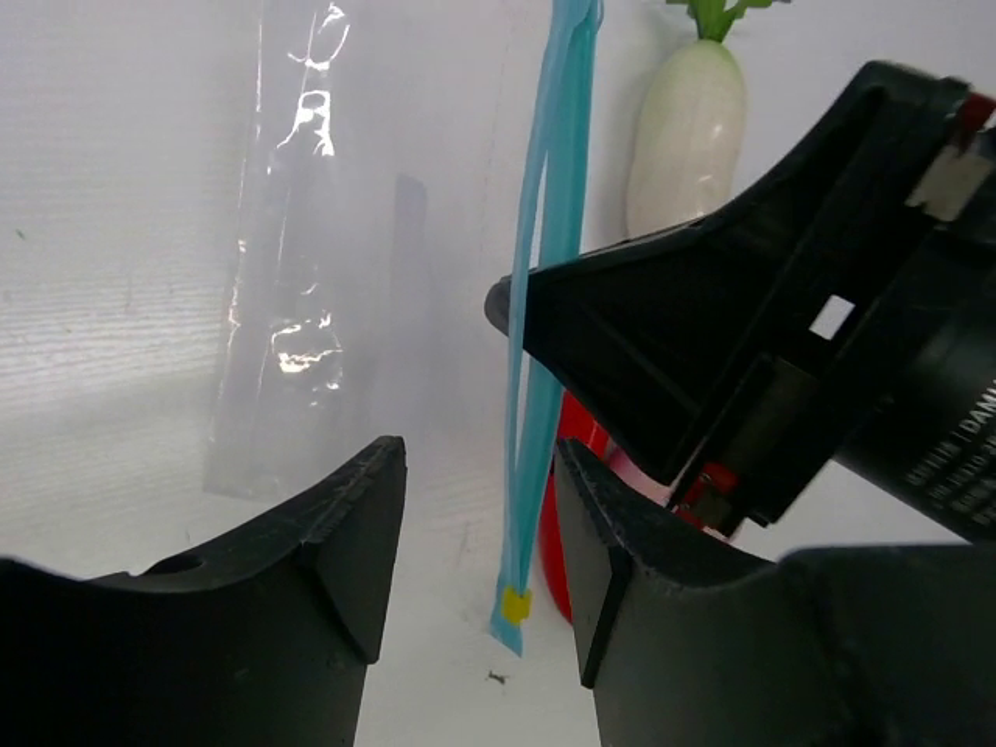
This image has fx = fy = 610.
Must the gripper travel right to line up horizontally with the zipper @ 553,234, which stays where it is? Reply YES or NO.
Answer:
YES
From the white radish @ 685,134, is the gripper toward the right or left edge of the image?
Answer:
left
If the gripper moves 13 centimeters straight forward, do its fingertips undershoot the position level with the zipper @ 553,234? Reply YES or NO.
Answer:
NO
The white radish @ 685,134 stays put; to reach it, must the zipper @ 553,234 move farther from the camera or closer to it?
Answer:
farther
